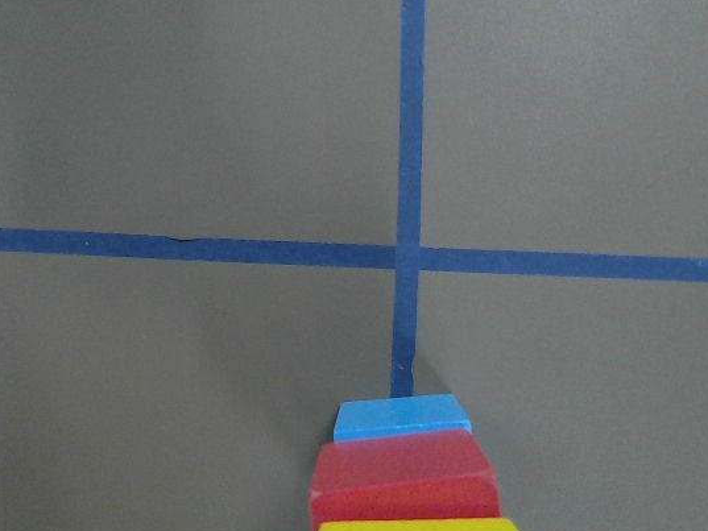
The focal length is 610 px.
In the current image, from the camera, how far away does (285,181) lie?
0.259 metres

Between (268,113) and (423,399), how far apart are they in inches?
5.32

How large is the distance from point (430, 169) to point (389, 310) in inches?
2.43

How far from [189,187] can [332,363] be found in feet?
0.313

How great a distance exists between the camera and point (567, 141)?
0.831 feet

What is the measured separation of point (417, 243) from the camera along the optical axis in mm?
256

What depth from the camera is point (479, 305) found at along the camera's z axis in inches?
10.03

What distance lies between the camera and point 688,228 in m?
0.251

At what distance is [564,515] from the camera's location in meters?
0.253

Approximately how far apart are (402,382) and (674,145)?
15.1 cm

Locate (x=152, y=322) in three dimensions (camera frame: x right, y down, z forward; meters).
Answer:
(-0.085, 0.024, 0.261)

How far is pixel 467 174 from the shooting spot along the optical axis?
25.5 cm

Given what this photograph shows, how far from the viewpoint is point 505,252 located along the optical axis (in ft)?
0.834

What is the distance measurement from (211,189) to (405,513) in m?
0.155

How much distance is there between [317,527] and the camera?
0.168 meters

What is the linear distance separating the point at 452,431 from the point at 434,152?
115mm

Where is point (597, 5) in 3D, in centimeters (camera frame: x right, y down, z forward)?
(10.2, -10.9, 25.2)

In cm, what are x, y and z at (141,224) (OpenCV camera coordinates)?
(-8.9, -1.7, 26.1)
